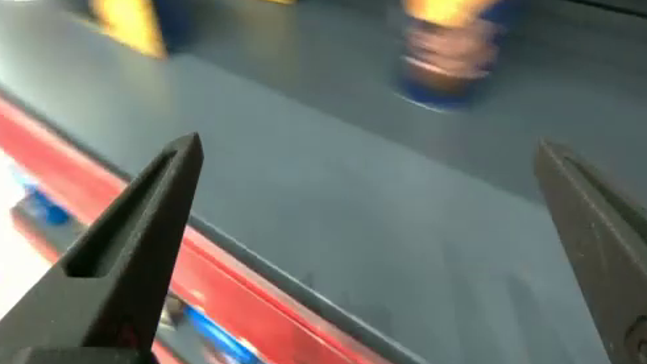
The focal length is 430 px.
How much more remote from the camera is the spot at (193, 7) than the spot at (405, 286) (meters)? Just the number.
0.231
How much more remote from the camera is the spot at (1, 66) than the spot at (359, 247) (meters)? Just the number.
0.143
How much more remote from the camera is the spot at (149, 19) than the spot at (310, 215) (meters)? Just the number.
0.107
